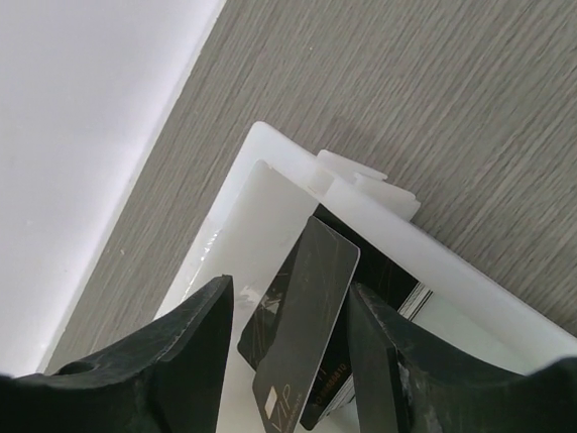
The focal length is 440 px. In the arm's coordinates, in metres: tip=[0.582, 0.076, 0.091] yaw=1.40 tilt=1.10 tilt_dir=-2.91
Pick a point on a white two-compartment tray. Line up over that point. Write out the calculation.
White two-compartment tray: at (277, 203)
Where the gripper would land: (333, 290)
Offset right in the image ~ -0.012 m
Offset up in the image ~ 0.033 m
Image right, in the arm's axes = (cos(yaw), sin(yaw)) = (cos(1.40), sin(1.40)) = (0.170, 0.985)
Image up, in the arm's axes = (-sin(yaw), cos(yaw)) = (-0.985, 0.170)
Move = offset right * image right + offset up * image up = -0.012 * (0.170, 0.985) + 0.033 * (-0.985, 0.170) = (-0.035, -0.006) m
Goal = tip + move = (0.582, 0.076) + (-0.035, -0.006) = (0.547, 0.070) m
Length of the move = sqrt((-0.035)**2 + (-0.006)**2) = 0.036 m
Already lined up (within 0.02 m)? 0.036 >= 0.02, so no
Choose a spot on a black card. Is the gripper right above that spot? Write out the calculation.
Black card: at (328, 253)
Where the gripper would land: (333, 290)
Offset right in the image ~ -0.003 m
Offset up in the image ~ 0.015 m
Image right, in the arm's axes = (cos(yaw), sin(yaw)) = (cos(1.40), sin(1.40)) = (0.170, 0.985)
Image up, in the arm's axes = (-sin(yaw), cos(yaw)) = (-0.985, 0.170)
Move = offset right * image right + offset up * image up = -0.003 * (0.170, 0.985) + 0.015 * (-0.985, 0.170) = (-0.015, 0.000) m
Goal = tip + move = (0.582, 0.076) + (-0.015, 0.000) = (0.567, 0.076) m
Length of the move = sqrt((-0.015)**2 + 0.000**2) = 0.015 m
Lined up (within 0.02 m)? 0.015 < 0.02, so yes
